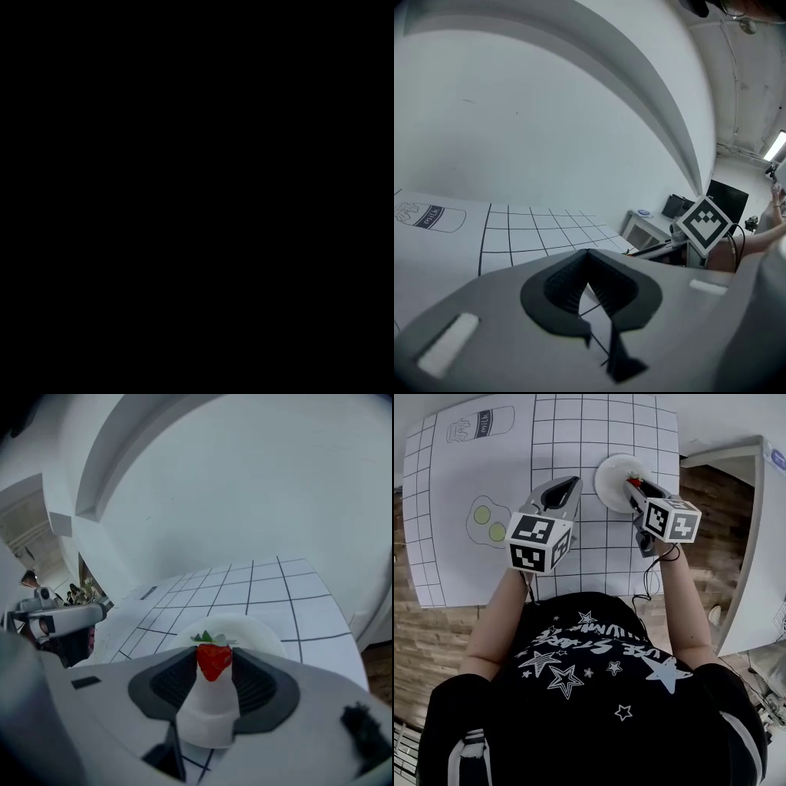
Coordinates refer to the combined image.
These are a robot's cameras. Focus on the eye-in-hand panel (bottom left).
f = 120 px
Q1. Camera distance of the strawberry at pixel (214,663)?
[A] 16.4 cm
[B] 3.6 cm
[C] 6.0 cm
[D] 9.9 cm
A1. D

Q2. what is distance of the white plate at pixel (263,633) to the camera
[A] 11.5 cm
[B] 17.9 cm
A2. A

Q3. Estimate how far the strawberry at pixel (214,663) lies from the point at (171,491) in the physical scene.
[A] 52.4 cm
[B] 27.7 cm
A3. A

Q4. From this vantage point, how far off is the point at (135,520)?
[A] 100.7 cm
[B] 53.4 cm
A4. B

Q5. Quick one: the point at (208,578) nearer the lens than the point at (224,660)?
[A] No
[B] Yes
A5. A

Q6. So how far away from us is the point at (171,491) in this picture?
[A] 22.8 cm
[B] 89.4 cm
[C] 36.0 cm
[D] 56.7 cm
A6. C

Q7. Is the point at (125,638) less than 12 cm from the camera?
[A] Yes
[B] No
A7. B

